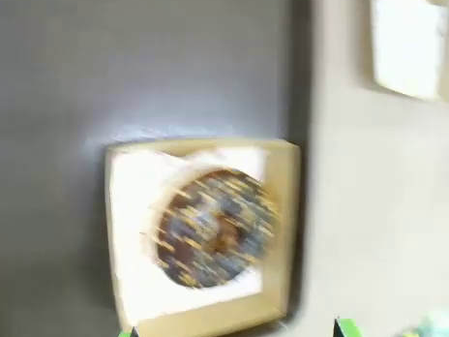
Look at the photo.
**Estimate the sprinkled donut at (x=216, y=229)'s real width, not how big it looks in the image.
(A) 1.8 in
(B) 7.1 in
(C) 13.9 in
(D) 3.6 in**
D

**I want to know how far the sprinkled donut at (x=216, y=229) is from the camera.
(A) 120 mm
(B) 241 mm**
B

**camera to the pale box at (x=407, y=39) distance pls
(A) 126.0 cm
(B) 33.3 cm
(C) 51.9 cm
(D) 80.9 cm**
B

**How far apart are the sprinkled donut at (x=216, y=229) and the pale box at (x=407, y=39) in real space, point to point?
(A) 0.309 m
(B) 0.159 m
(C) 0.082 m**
A

